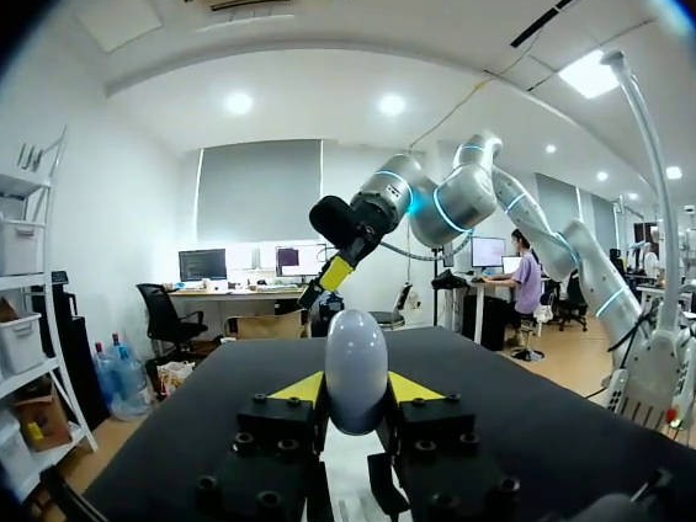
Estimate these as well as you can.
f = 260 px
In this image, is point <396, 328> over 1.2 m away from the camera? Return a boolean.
true
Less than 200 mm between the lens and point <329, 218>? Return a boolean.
false
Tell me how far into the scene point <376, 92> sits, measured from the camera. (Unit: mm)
Somewhere near 1954 mm.
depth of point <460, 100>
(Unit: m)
Maybe 1.908 m.
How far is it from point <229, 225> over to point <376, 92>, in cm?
205.1 cm or so.
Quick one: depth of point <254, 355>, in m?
I'd estimate 0.575 m.
